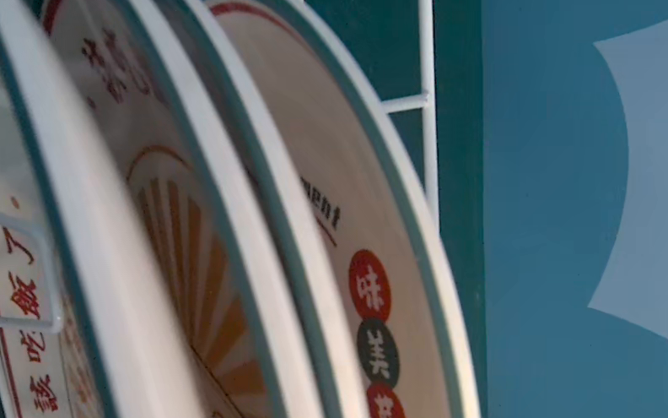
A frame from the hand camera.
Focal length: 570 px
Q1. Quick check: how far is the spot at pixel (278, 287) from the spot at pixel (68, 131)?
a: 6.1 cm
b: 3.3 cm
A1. b: 3.3 cm

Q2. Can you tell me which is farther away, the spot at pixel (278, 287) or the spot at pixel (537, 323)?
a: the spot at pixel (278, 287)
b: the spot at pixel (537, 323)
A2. b: the spot at pixel (537, 323)

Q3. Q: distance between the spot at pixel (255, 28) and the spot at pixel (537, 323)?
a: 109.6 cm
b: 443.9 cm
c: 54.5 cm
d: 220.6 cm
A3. c: 54.5 cm

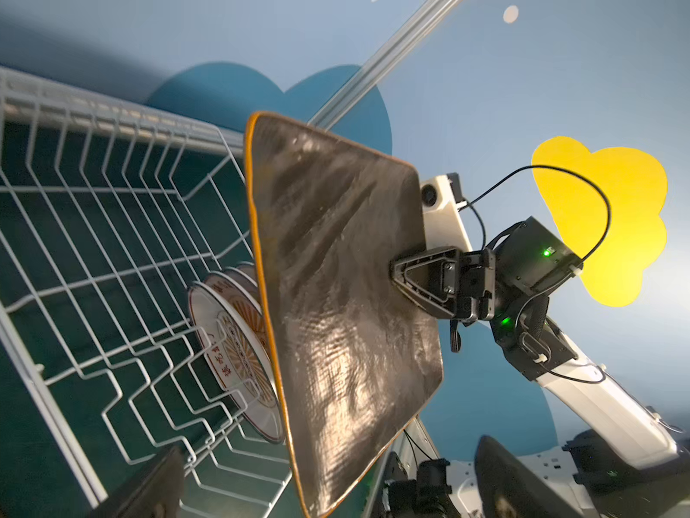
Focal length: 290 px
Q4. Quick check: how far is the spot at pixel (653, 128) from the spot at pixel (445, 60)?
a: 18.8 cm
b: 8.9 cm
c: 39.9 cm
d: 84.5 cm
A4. c: 39.9 cm

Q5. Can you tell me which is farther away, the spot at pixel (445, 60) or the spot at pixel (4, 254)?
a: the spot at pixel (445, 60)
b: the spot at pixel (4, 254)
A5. a: the spot at pixel (445, 60)

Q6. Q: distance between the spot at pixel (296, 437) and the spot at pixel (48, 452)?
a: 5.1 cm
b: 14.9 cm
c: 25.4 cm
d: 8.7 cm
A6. c: 25.4 cm

